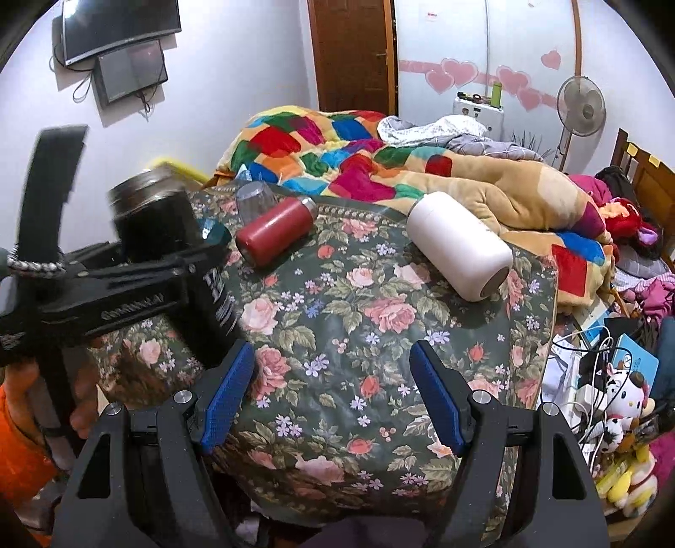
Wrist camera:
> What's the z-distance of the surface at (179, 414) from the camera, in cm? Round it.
Its depth is about 7 cm.
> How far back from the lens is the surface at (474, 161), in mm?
It's roughly 606 mm from the lens.
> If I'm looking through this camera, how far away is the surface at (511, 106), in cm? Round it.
The camera is 128 cm from the surface at (511, 106).
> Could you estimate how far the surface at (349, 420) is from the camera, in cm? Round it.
23 cm, roughly.
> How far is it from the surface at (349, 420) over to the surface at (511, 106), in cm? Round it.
Straight line: 225 cm.
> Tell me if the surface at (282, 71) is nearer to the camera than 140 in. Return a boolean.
true
